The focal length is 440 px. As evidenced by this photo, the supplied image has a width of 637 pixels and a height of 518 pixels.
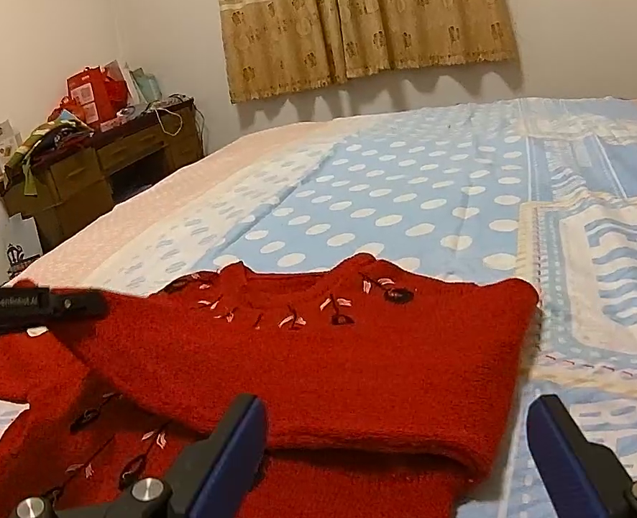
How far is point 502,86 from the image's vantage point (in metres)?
1.942

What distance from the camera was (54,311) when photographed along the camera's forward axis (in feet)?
0.878

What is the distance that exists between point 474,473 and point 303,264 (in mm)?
305

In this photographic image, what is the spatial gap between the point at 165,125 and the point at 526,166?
225.1 centimetres

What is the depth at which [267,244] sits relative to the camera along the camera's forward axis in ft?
1.738

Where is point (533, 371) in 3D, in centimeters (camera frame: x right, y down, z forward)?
(12.8, 6.8, 24.1)

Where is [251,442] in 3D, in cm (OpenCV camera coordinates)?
(-1.7, 4.4, 10.2)

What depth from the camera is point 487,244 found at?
1.296ft

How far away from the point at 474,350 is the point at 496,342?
15 millimetres

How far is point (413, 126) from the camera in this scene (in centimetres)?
97.3

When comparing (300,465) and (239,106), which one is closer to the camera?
(300,465)

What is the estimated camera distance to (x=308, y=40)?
218.9 cm

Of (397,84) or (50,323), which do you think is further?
(397,84)

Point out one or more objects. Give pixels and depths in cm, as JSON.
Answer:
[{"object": "red knitted sweater", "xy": [333, 365], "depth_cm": 25.9}]

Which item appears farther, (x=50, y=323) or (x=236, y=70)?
(x=236, y=70)

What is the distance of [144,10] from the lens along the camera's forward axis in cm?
258.4

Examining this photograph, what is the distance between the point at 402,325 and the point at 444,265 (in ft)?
0.337

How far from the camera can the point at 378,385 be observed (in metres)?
0.231
